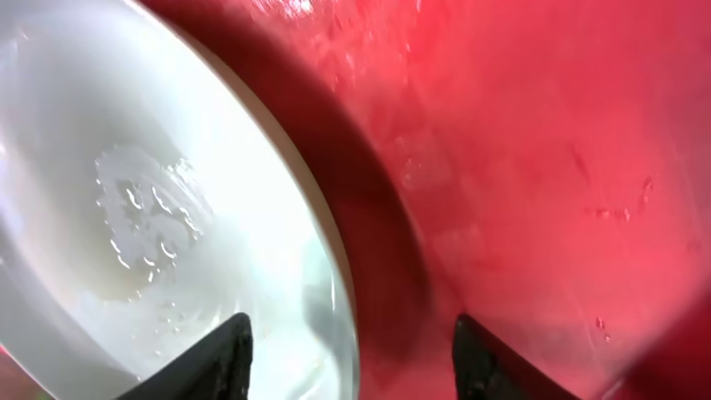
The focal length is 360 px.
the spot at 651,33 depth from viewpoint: 6.0 cm
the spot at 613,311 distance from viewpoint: 8.1 cm
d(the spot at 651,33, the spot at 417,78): 4.0 cm
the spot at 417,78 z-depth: 7.5 cm
